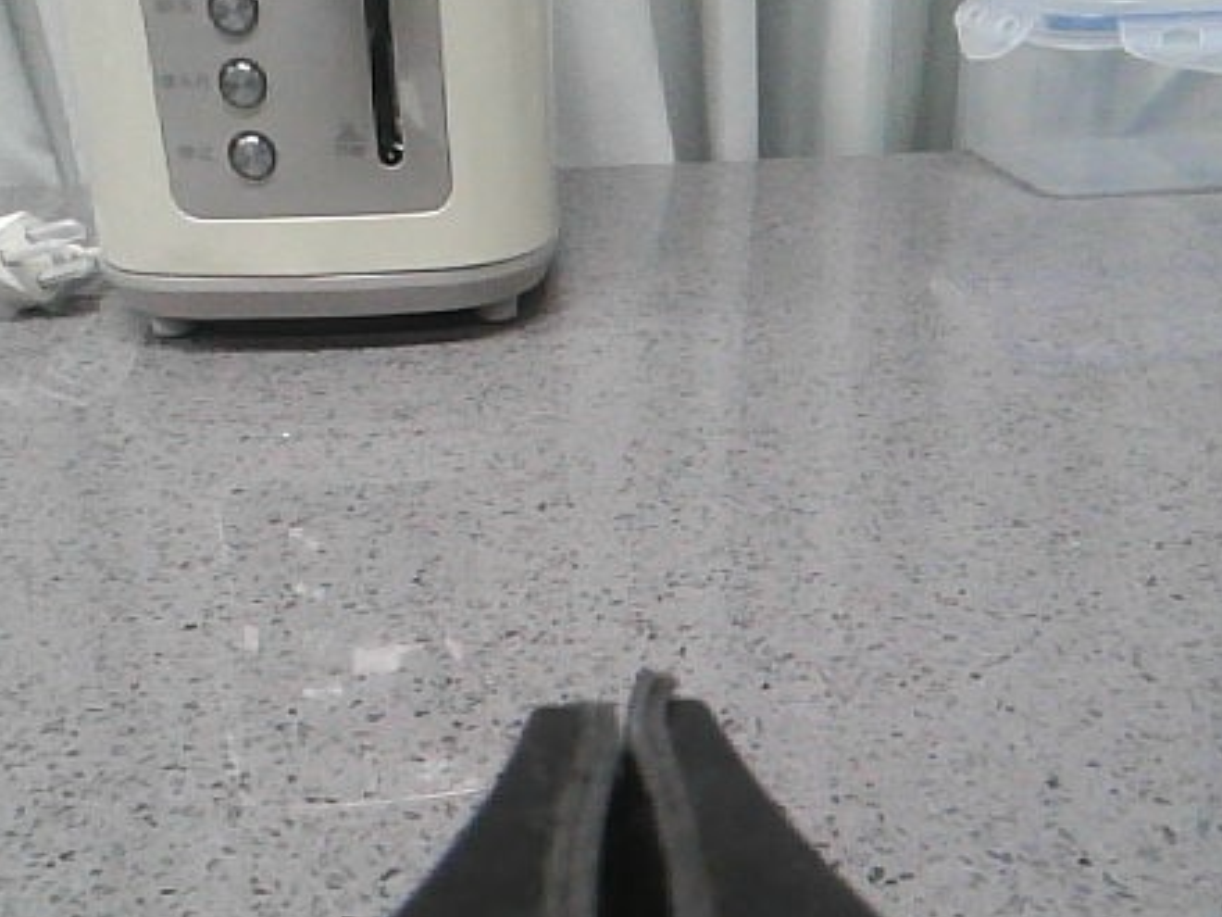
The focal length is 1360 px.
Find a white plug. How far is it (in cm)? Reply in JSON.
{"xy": [18, 257], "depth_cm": 45.3}
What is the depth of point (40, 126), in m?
0.64
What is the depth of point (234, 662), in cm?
27.3
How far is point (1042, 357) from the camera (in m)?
0.42
